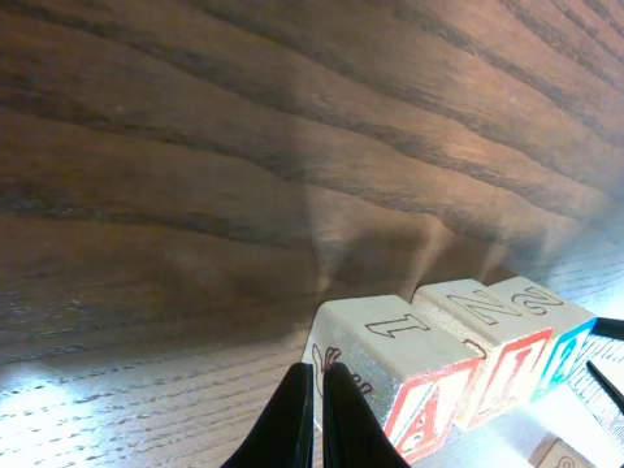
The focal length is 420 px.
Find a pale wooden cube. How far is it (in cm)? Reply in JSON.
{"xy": [570, 320], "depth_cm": 13.5}
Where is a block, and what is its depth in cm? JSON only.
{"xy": [411, 364], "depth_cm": 8.8}
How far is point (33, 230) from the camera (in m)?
0.062
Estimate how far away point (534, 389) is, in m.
0.136
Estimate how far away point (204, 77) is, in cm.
6.7
